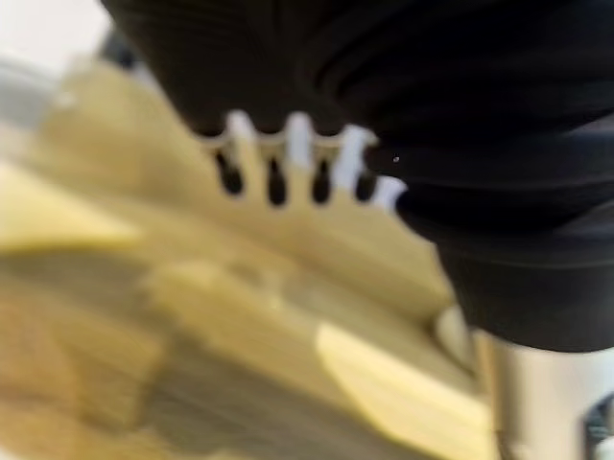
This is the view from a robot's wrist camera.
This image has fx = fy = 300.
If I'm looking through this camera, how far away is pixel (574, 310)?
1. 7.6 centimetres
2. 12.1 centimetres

1.

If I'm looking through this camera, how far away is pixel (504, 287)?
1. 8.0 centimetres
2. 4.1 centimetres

1.

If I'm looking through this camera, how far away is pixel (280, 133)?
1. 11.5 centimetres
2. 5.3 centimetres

1.

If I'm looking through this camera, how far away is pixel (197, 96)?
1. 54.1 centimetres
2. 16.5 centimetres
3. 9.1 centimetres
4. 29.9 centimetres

3.

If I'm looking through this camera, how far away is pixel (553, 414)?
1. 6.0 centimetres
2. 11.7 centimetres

2.

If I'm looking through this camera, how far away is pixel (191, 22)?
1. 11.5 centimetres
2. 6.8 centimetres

2.

